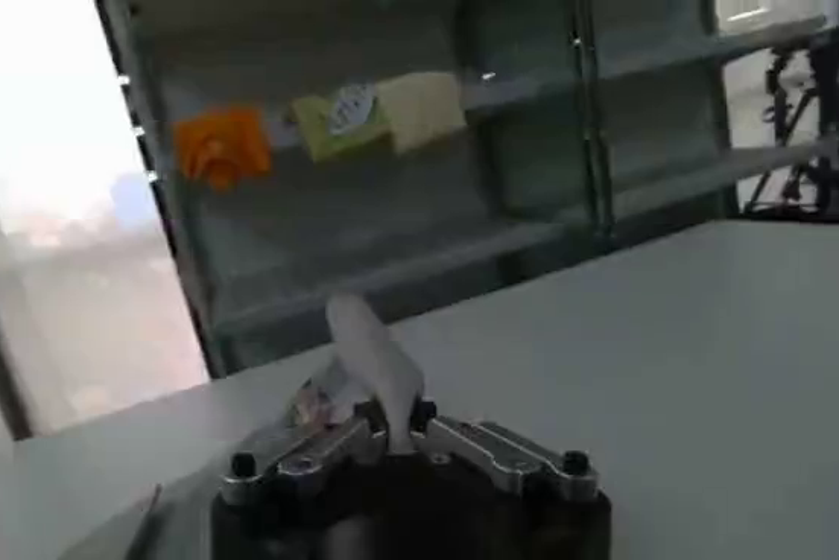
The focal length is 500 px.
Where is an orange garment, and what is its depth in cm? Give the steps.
Location: (221, 140)
Endpoints: (178, 163), (265, 135)
Size in pixels = √((265 − 178)² + (163 − 135)²) = 91 px
True size ≈ 18.5 cm
Depth = focal length × true size ÷ size in pixels = 500 × 18.5 ÷ 91 = 101.6 cm
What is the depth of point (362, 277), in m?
1.187
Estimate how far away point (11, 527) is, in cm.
38.3
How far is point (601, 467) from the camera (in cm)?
31.3
